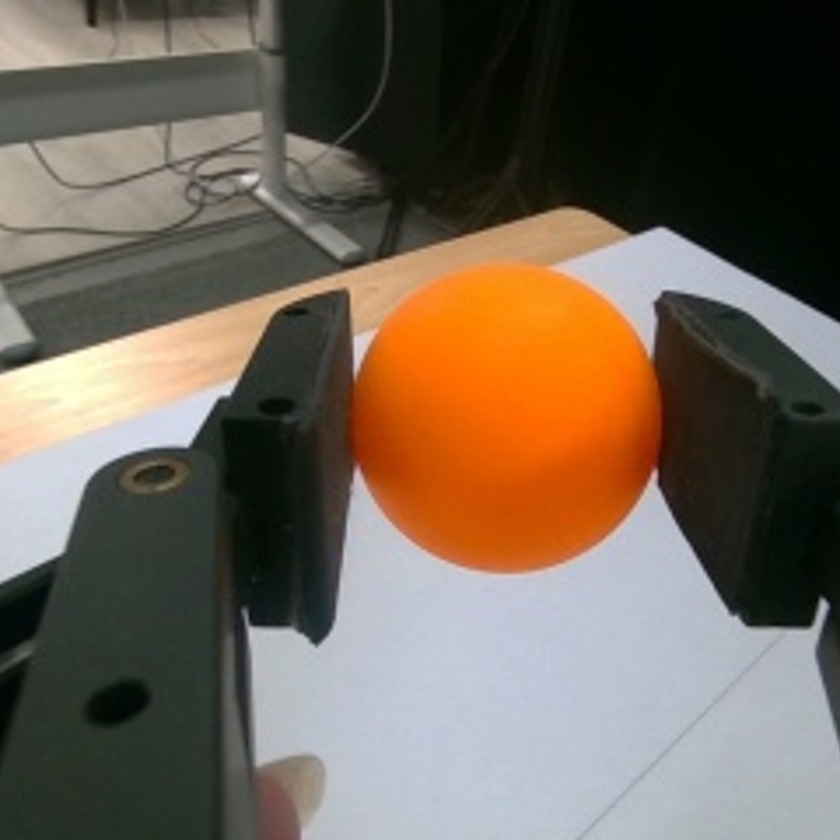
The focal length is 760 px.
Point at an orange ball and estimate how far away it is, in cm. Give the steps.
Position in the image: (502, 393)
Endpoints: (355, 416), (659, 416)
Span in pixels = 659 − 355 = 304 px
Real span ≈ 4.1 cm
Distance from the camera = focal length × real span ÷ span in pixels = 760 × 4.1 ÷ 304 = 10.2 cm
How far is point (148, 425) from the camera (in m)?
0.41
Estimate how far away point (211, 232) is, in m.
1.99
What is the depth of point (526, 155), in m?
1.63
